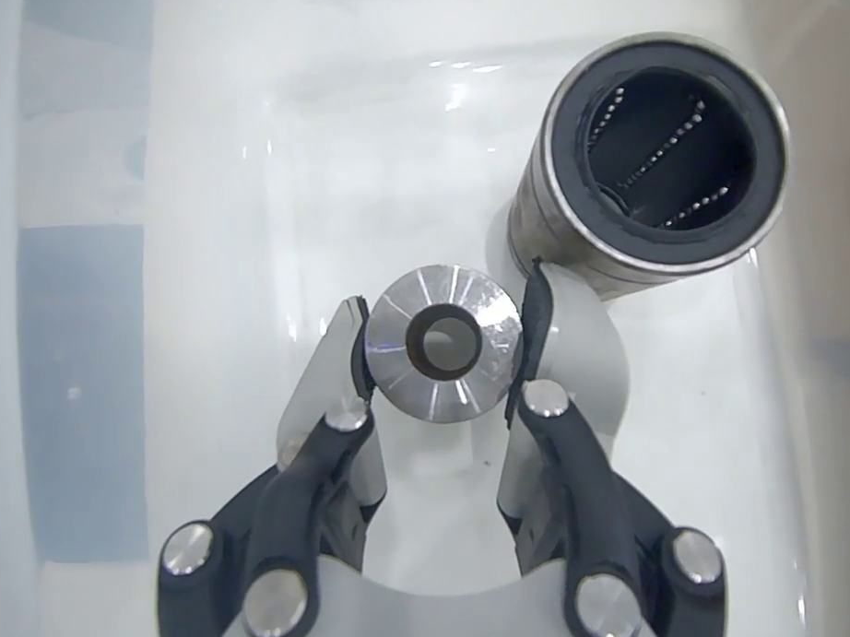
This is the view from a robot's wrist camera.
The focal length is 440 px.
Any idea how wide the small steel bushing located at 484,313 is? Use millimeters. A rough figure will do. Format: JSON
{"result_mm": 37}
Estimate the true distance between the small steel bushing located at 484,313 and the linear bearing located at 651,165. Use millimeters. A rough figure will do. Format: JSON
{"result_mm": 64}
